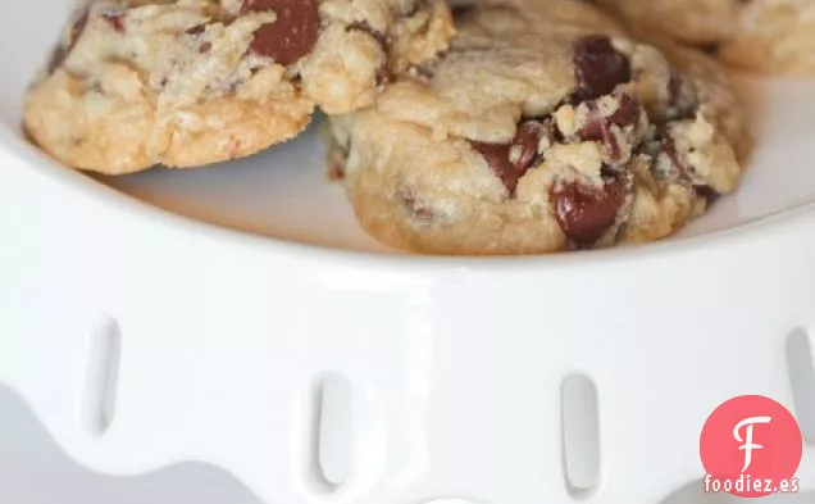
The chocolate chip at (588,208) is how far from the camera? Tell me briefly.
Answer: Around 0.265 m.
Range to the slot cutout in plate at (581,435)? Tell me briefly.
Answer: Estimated at 0.254 m.
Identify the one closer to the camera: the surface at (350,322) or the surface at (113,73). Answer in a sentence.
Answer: Pretty sure it's the surface at (350,322).
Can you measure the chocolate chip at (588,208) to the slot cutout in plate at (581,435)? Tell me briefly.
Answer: Roughly 0.037 m in a straight line.
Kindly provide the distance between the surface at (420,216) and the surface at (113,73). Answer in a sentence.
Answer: It's about 0.057 m.
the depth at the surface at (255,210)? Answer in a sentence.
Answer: The depth is 0.281 m.
